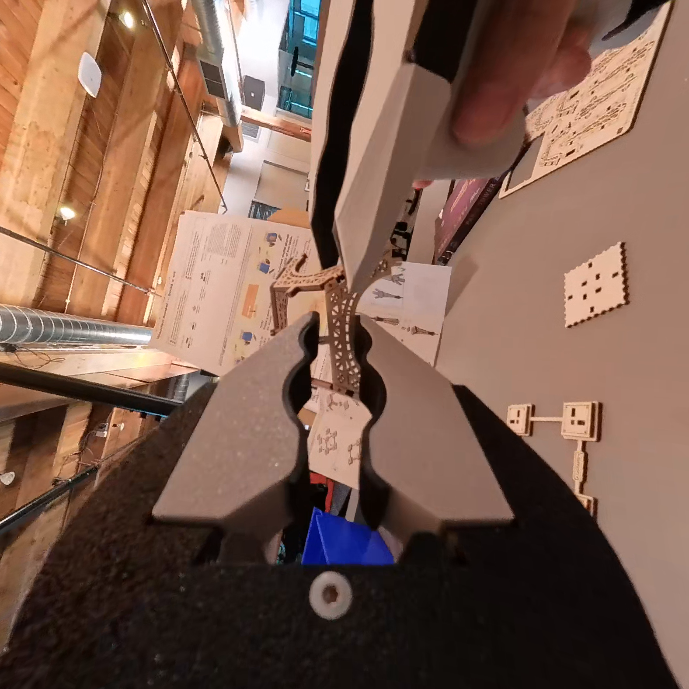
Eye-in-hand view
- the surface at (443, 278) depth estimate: 44.9 centimeters.
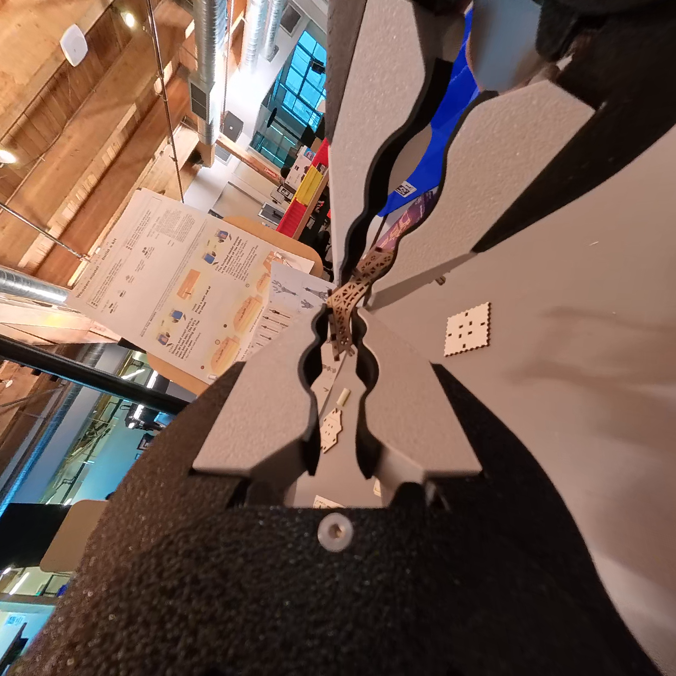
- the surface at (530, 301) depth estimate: 23.0 centimeters.
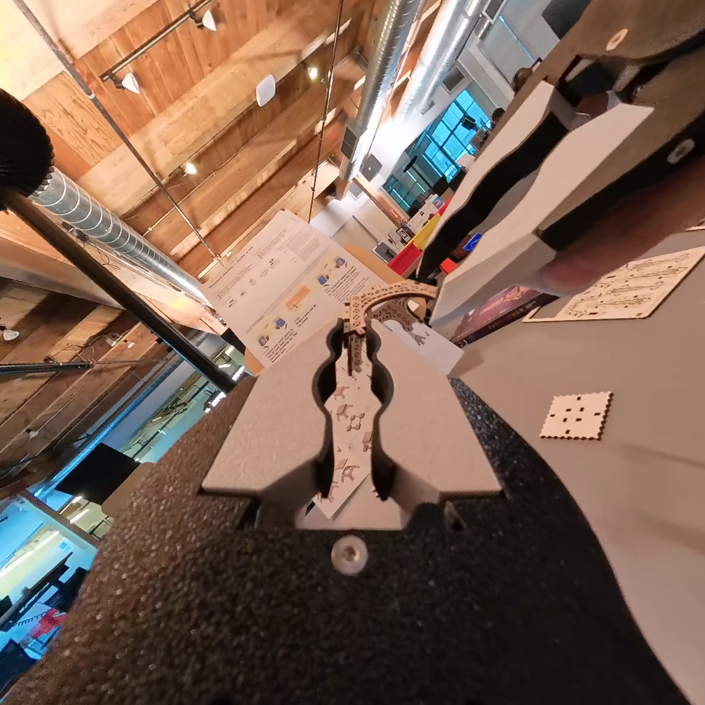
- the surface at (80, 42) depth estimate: 172.9 centimeters.
